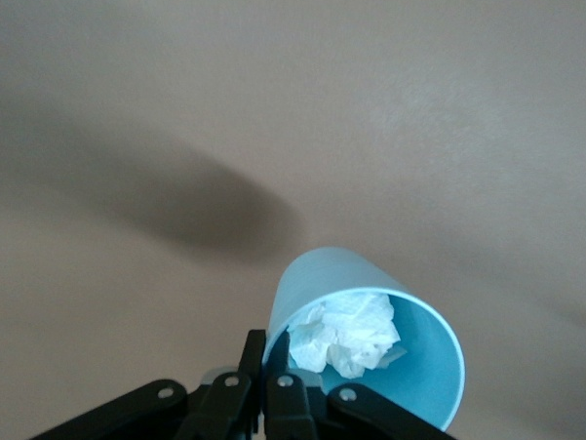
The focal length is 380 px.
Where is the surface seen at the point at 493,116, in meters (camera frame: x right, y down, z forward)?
(0.141, -0.073, 0.266)

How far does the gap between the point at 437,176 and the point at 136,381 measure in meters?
0.30

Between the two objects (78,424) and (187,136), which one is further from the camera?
(187,136)

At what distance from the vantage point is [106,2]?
0.22 m

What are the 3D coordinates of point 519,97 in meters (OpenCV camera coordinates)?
(0.158, -0.086, 0.262)

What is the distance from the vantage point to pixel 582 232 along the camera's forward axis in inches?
12.04

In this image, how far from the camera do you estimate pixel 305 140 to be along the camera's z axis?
0.860 ft

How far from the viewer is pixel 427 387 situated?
0.16m

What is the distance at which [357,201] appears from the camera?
0.28 metres

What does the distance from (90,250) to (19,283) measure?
6.2 centimetres

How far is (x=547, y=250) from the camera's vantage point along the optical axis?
1.012 ft

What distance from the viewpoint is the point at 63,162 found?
0.829 feet

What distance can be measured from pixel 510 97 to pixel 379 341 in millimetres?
200

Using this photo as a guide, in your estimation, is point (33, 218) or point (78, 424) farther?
point (33, 218)

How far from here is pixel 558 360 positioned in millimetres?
352

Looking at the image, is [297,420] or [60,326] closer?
[297,420]

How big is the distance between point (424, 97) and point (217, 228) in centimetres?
17.2
